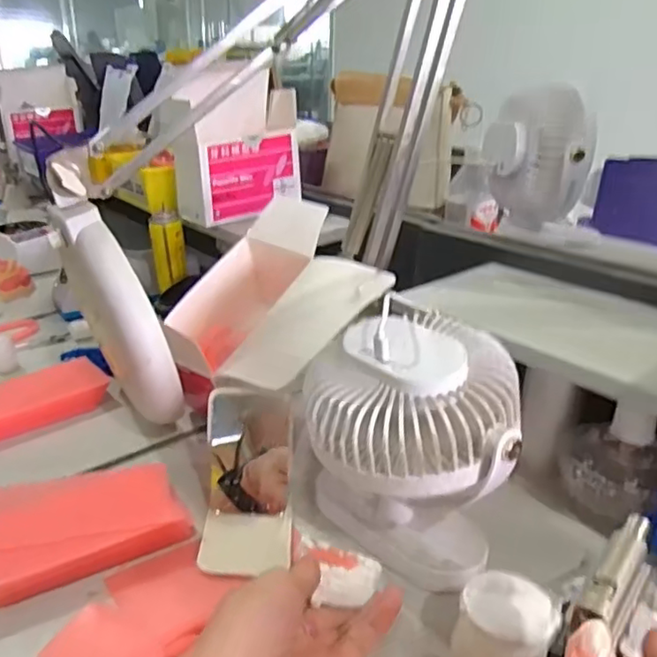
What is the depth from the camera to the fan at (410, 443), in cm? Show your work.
Edge pixels: (410, 301), (410, 581)
Actual size parallel to the image plane ≈ 19.7 cm
Size in pixels = 581 - 301 = 280 px
Focal length ≈ 620 px
Distance from the camera = focal length · actual size / size in pixels = 620 · 19.7 / 280 = 43.6 cm
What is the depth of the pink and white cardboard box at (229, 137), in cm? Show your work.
Edge pixels: (226, 60), (226, 224)
Actual size parallel to the image plane ≈ 22.2 cm
Size in pixels = 224 - 60 = 164 px
Distance from the camera = focal length · actual size / size in pixels = 620 · 22.2 / 164 = 83.9 cm
